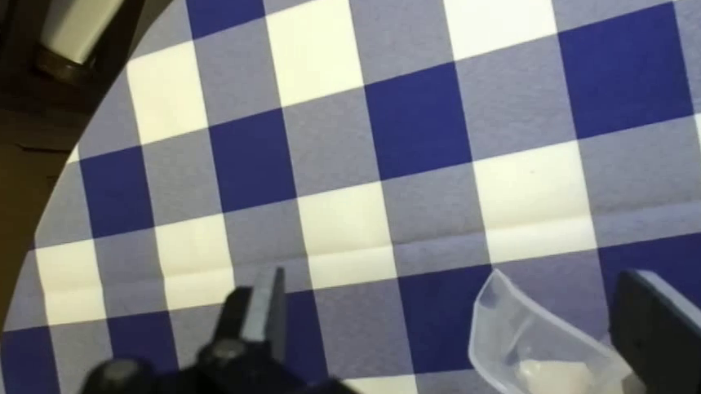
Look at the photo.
1. how far away is the spot at pixel <618, 78> from the camera in this shot
[cm]
Approximately 23.4 cm
2. What's the range from the camera to the spot at pixel <624, 162> in cm?
Approximately 23.3 cm
3. So is the spot at pixel <666, 285> further from the camera than 7 cm, would you say? Reply YES or NO.
YES
